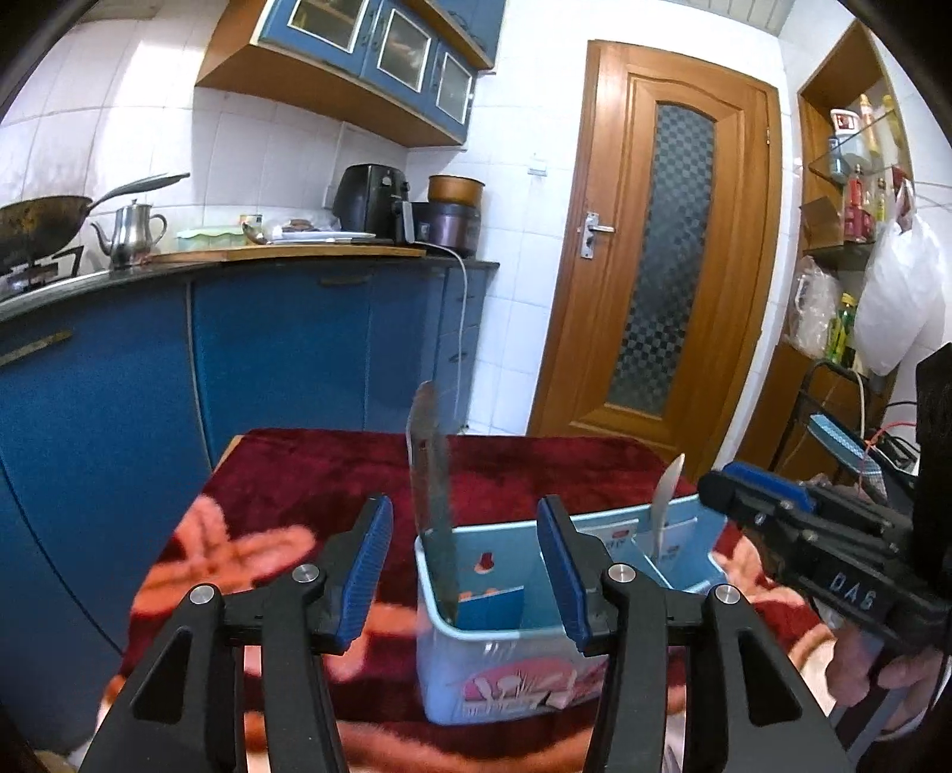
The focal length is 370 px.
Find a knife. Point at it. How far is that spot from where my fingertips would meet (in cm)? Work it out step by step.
Where the fingertips would meet: at (467, 502), depth ~ 13.1 cm
Knife: at (428, 452), depth ~ 14.1 cm
Ahead = object depth - fingertip depth = 14.1 - 13.1 = 1.0 cm
Right of the fingertips ~ -1.5 cm
Down from the fingertips ~ -1.7 cm
Distance = sqrt(ahead**2 + right**2 + down**2) = sqrt(1.0**2 + (-1.5)**2 + (-1.7)**2) = 2.5 cm
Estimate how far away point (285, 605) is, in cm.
6.2
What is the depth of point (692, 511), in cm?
20.3
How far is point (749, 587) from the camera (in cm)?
25.9
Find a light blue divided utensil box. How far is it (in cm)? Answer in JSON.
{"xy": [520, 666], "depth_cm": 12.1}
